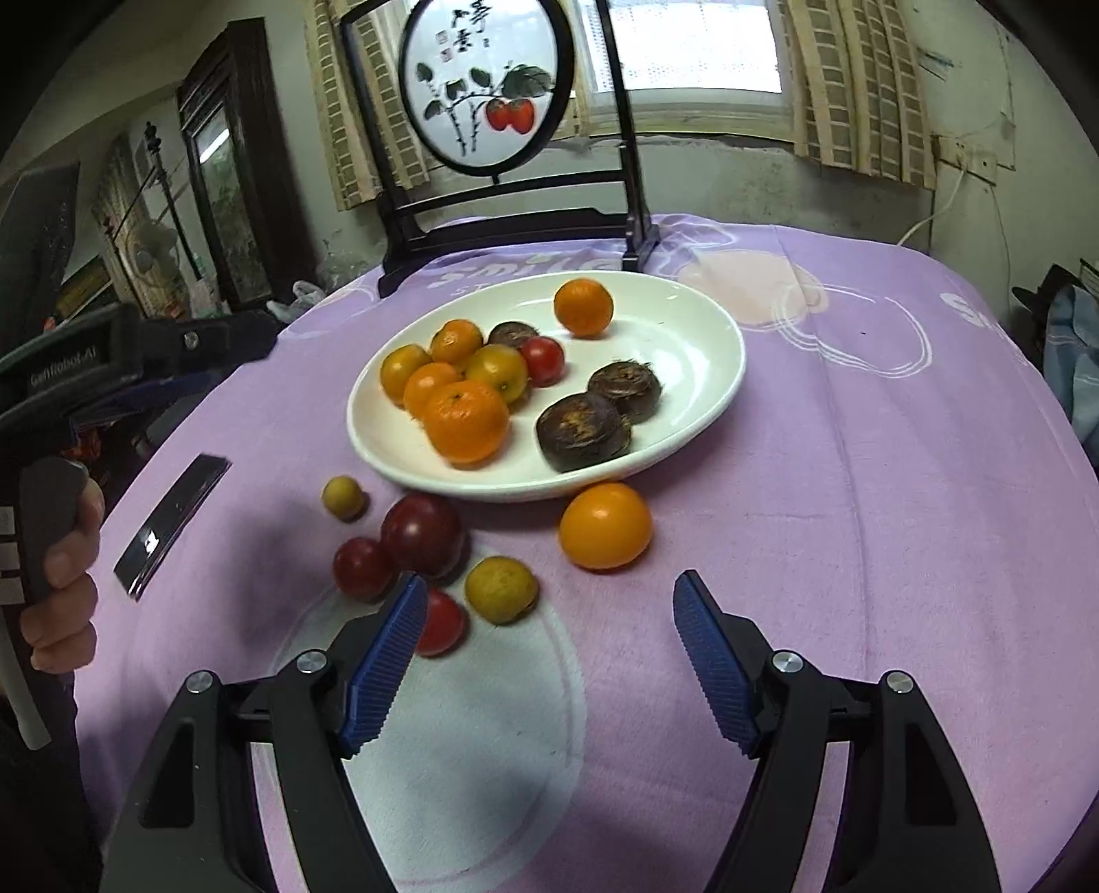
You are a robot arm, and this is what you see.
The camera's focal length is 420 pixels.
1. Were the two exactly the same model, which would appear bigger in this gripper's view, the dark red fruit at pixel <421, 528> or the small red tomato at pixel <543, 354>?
The dark red fruit.
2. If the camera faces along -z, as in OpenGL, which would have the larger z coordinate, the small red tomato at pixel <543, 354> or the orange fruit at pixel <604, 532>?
The orange fruit.
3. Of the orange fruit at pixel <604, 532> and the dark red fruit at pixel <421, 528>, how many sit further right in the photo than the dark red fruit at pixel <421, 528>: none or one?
One.
